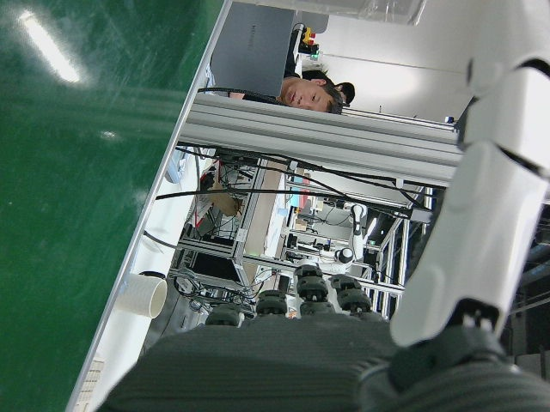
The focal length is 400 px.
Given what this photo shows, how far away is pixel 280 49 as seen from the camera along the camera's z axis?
45.13 inches

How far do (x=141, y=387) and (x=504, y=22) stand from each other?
0.116 meters

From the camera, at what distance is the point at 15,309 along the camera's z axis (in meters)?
0.175

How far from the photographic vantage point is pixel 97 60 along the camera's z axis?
20.1 centimetres

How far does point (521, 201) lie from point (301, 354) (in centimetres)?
5.7

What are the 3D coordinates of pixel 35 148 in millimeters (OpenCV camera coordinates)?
(-102, -26, 169)

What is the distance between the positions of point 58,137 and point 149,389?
0.468 ft

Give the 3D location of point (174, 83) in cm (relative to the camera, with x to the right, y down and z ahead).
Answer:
(-7.8, -9.7, 30.7)

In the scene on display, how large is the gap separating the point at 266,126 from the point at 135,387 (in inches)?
17.01

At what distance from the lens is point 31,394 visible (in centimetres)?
19.9

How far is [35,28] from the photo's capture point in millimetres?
156

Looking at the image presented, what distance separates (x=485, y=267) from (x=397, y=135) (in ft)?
1.415

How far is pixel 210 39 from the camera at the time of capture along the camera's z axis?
0.372 metres

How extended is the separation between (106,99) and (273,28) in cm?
104.9

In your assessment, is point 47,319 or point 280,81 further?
point 280,81

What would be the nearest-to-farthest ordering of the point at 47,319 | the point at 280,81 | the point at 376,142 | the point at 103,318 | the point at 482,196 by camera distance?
the point at 482,196 → the point at 47,319 → the point at 103,318 → the point at 376,142 → the point at 280,81

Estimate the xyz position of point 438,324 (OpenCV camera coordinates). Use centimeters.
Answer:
(3.2, 2.3, 7.9)

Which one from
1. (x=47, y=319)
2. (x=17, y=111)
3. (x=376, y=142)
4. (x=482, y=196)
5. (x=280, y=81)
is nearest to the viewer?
(x=482, y=196)

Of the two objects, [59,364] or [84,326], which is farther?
[84,326]

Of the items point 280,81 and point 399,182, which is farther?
point 280,81

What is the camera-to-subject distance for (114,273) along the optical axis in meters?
0.267

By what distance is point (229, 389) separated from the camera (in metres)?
0.081

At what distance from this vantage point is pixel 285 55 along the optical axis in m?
1.143
